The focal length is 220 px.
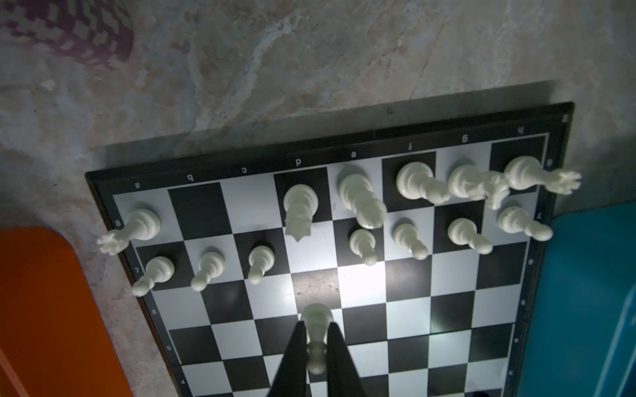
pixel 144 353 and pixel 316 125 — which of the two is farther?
pixel 144 353

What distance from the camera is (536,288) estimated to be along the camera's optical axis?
0.518ft

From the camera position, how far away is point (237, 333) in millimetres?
163

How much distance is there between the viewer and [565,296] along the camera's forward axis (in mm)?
145

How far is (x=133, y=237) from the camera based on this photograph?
0.408 ft

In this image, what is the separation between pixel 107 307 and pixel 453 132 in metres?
0.269

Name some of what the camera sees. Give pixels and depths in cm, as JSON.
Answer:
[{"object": "white pawn", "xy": [315, 318], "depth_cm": 10.0}]

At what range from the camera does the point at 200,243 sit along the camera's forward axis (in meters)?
0.142

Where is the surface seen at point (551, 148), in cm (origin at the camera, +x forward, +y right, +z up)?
(12.9, 13.8, 3.0)

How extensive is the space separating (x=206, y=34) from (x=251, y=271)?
0.125 meters

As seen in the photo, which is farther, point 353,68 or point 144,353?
point 144,353

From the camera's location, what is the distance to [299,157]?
0.418ft

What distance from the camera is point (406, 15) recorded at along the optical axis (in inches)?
4.84

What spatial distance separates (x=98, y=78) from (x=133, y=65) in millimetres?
22

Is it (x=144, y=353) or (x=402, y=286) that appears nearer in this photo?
(x=402, y=286)

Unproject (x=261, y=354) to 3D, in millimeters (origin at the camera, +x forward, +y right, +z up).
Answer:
(169, -39, -107)

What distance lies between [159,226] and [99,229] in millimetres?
58

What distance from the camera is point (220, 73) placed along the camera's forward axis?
129 millimetres
